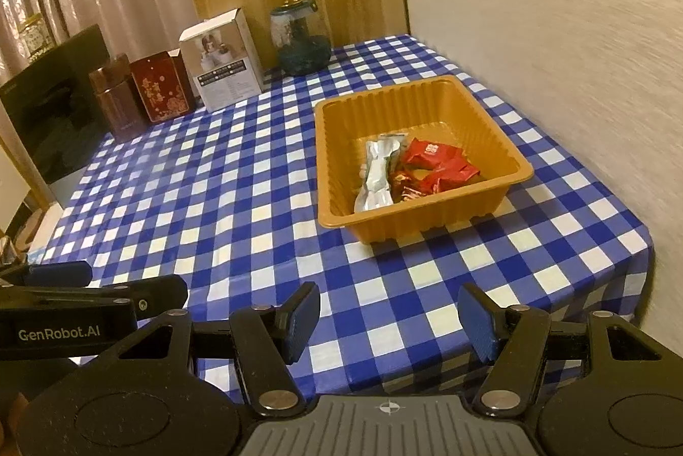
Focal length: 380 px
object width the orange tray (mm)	212
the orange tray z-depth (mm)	558
